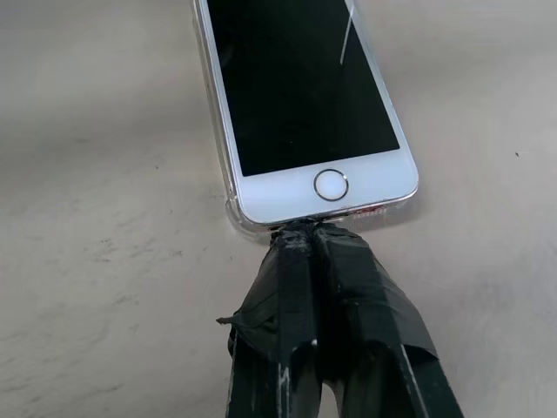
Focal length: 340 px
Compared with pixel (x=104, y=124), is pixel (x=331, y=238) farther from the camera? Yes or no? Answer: No
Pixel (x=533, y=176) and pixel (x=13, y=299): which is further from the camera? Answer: Pixel (x=533, y=176)
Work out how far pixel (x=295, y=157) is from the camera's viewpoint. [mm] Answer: Approximately 109 millimetres
